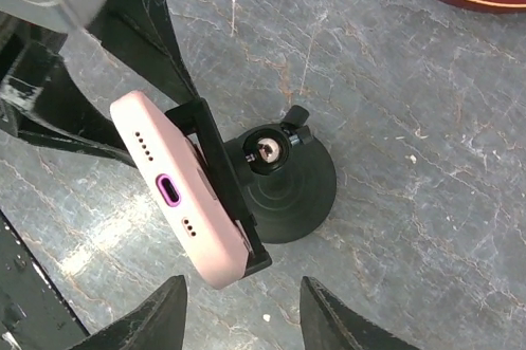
side-to-side offset of the phone @ (164, 154) from fingertips
Answer in inches.
Answer:
1.0 to the left
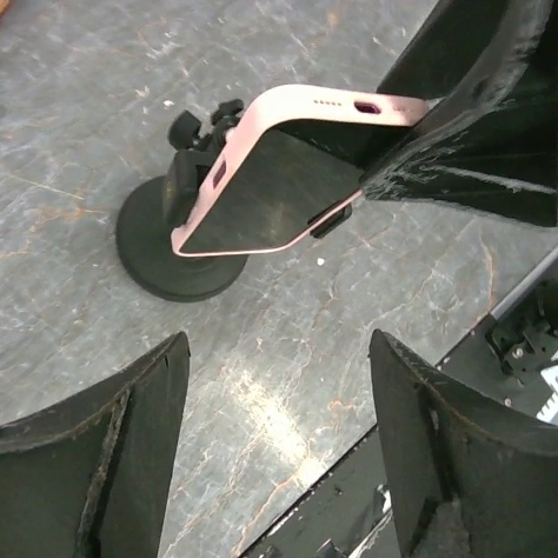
side-to-side offset of the phone stand @ (174, 277) from fingertips
Answer in inches.
Answer:
3.4 to the left
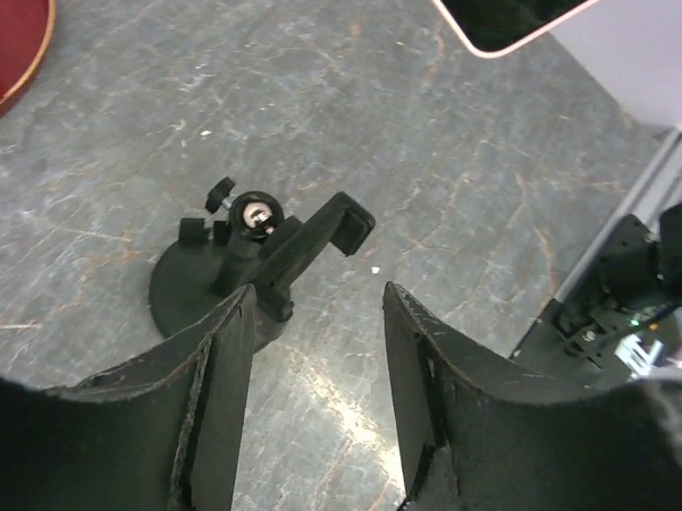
side-to-side offset of the phone @ (498, 7) from fingertips
Answer in inches.
Answer:
2.9 to the right
